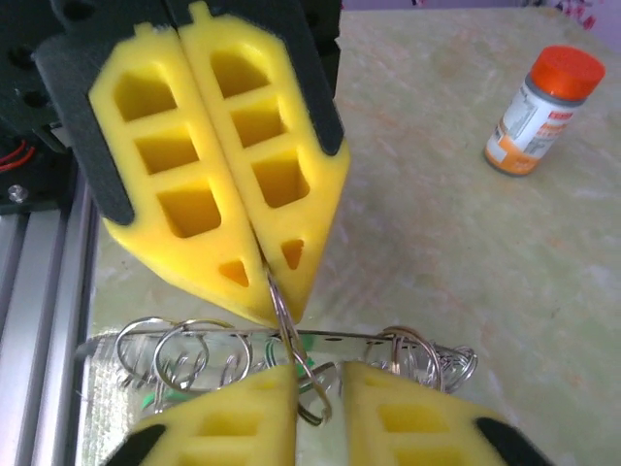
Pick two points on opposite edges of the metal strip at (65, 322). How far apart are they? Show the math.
Real size ≈ 2.2 cm
Edge pixels: (52, 321), (85, 325)
Size in pixels = √((85 - 52)² + (325 - 321)²) = 33 px
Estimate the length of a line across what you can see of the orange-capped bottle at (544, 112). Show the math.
Real size ≈ 5.0 cm
Edge pixels: (518, 92), (565, 127)
Size in pixels = √((565 - 518)² + (127 - 92)²) = 59 px
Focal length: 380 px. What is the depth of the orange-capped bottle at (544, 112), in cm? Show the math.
Depth = focal length × real size / size in pixels = 380 × 5.0 / 59 = 32.2 cm
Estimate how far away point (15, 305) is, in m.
0.26
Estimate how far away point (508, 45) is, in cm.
54.6
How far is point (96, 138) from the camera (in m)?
0.07
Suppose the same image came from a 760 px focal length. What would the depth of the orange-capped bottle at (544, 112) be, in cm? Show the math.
Depth = focal length × real size / size in pixels = 760 × 5.0 / 59 = 64.4 cm
